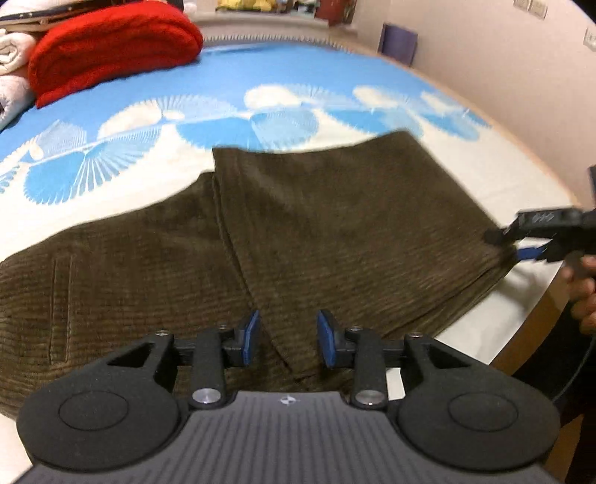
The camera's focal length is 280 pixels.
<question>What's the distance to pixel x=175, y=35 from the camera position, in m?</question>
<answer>0.561 meters.</answer>
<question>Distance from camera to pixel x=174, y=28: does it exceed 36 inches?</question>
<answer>No.</answer>
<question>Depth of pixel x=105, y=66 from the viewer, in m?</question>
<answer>0.524 meters.</answer>
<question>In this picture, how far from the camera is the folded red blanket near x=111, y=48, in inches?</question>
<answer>19.1 inches.</answer>
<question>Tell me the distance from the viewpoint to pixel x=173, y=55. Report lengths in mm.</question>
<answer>620 millimeters.</answer>
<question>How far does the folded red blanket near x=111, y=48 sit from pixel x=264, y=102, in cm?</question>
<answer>52.3 centimeters.</answer>
